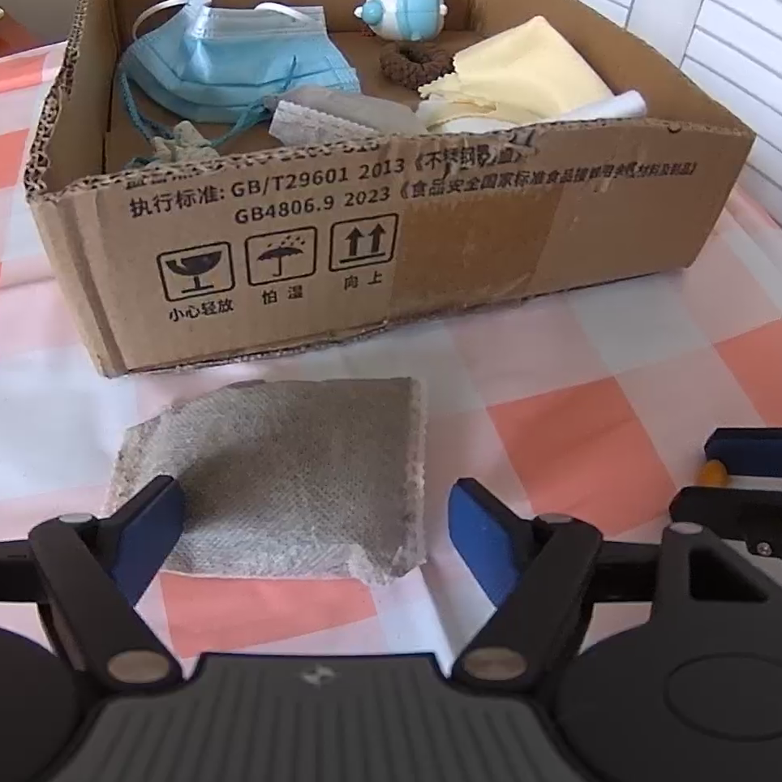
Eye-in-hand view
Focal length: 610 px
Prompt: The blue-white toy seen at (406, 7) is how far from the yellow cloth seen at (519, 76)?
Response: Roughly 4.0 inches.

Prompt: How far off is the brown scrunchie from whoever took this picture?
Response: I'd say 11.6 inches.

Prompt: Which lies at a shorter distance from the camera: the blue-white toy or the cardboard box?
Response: The cardboard box is nearer.

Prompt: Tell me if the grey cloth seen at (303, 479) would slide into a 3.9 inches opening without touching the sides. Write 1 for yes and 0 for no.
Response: 1

